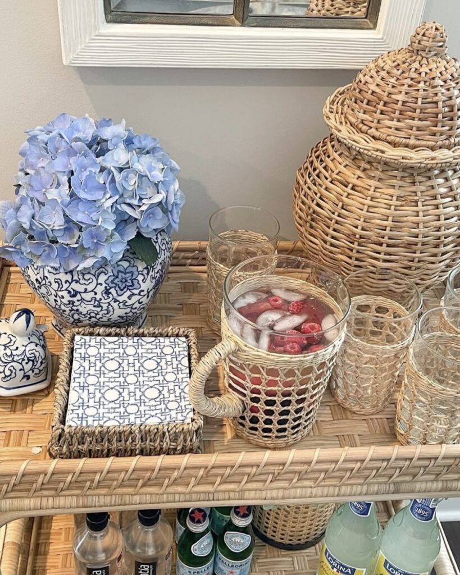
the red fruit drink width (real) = 3.9 in
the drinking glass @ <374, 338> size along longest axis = 6.2 in
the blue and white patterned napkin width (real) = 4.9 in
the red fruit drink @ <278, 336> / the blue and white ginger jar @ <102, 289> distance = 7.9 in
